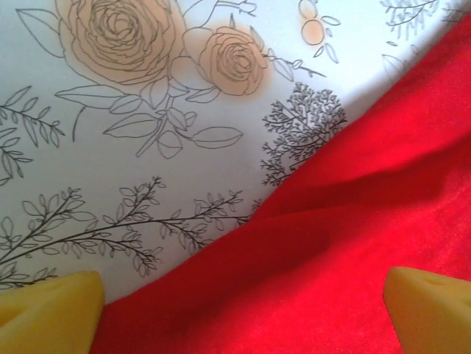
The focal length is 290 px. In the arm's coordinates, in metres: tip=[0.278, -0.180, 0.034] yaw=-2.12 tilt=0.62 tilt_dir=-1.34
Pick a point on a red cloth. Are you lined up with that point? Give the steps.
Red cloth: at (291, 283)
Where the gripper would land if it went straight down: (229, 272)
Gap right in the picture ~ 0.023 m
Gap up in the picture ~ -0.007 m
Picture right, in the arm's axes = (cos(yaw), sin(yaw)) = (cos(-2.12), sin(-2.12)) = (-0.522, -0.853)
Picture up, in the arm's axes = (-sin(yaw), cos(yaw)) = (0.853, -0.522)
Move = gap right * picture right + gap up * picture up = 0.023 * (-0.522, -0.853) + (-0.007) * (0.853, -0.522) = (-0.018, -0.016) m
Goal = tip + move = (0.278, -0.180) + (-0.018, -0.016) = (0.260, -0.196) m
Length of the move = sqrt((-0.018)**2 + (-0.016)**2) = 0.024 m
Lined up (within 0.02 m)? 0.024 >= 0.02, so no
